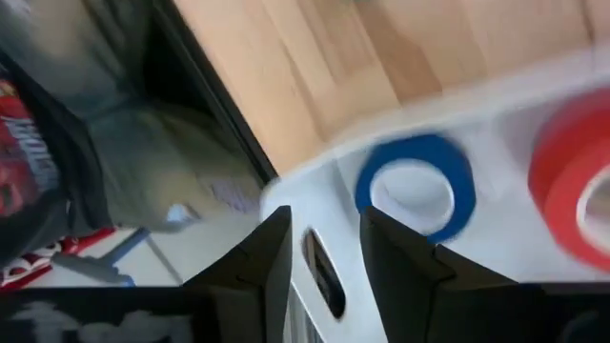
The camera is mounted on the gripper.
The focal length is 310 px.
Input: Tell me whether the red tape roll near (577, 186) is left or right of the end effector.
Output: Right
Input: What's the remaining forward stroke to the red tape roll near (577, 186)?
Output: About 0.3 inches
